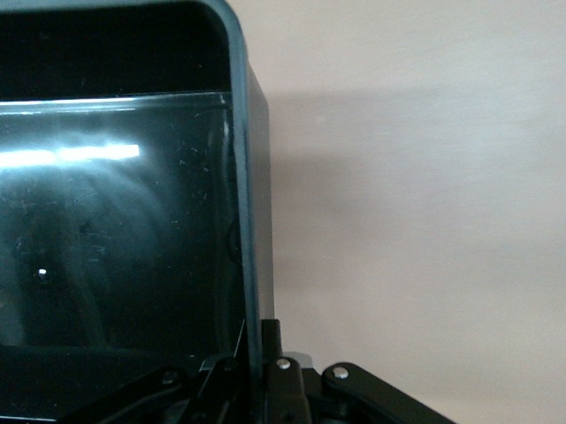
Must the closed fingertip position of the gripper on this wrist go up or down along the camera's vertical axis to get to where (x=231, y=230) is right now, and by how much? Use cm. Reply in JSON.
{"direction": "up", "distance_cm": 4.9}

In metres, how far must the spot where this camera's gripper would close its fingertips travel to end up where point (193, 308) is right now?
0.079

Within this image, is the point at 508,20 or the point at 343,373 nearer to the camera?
the point at 343,373

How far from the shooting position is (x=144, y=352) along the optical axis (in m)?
0.231

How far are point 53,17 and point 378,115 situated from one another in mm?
220

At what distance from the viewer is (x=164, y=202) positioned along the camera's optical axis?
8.31 inches

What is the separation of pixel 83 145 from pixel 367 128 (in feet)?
0.653

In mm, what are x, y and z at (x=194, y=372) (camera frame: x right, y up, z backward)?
(-62, -108, -231)

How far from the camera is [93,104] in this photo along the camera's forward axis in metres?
0.200

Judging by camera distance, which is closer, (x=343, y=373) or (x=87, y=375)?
(x=343, y=373)

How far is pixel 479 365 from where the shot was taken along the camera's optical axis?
0.953 ft

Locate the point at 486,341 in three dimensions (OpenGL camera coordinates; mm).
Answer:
(170, -108, -286)

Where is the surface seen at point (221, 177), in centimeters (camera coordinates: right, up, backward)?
(-3.9, 2.1, -20.7)

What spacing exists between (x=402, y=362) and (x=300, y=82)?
256 mm

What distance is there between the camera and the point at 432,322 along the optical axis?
290mm

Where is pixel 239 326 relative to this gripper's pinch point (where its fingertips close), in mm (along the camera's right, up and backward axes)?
(-20, -15, -63)

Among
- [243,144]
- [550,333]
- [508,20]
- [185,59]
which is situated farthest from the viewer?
[550,333]

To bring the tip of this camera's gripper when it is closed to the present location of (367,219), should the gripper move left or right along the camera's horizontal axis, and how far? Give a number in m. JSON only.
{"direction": "right", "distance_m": 0.079}

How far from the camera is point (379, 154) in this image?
0.889 ft

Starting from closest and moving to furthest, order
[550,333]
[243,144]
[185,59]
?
[243,144]
[185,59]
[550,333]

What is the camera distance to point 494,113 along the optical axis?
252mm

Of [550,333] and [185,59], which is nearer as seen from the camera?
[185,59]

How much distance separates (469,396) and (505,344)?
0.187ft

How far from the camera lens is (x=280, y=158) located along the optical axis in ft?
0.931

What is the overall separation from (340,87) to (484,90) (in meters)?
0.106

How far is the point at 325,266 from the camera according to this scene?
296 millimetres

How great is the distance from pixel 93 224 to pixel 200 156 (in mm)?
83
